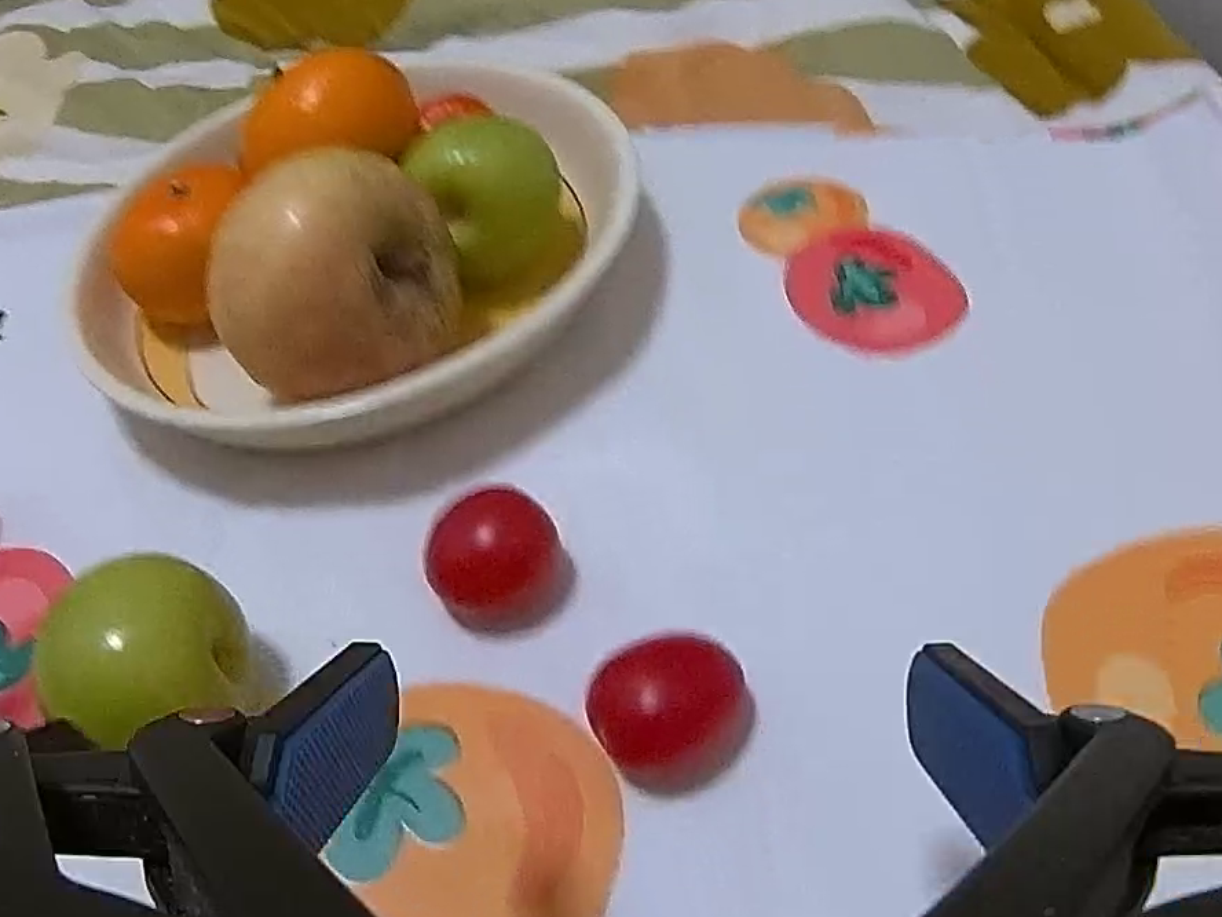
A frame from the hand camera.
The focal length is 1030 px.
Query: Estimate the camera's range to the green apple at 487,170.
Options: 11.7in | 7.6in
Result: 11.7in
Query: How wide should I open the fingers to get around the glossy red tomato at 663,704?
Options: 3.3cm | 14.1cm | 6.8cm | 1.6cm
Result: 3.3cm
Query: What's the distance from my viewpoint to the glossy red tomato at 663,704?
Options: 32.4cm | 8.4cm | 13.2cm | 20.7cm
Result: 20.7cm
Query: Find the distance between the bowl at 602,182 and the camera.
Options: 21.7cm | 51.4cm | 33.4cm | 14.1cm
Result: 33.4cm
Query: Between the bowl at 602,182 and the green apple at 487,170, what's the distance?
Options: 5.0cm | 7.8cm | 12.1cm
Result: 5.0cm
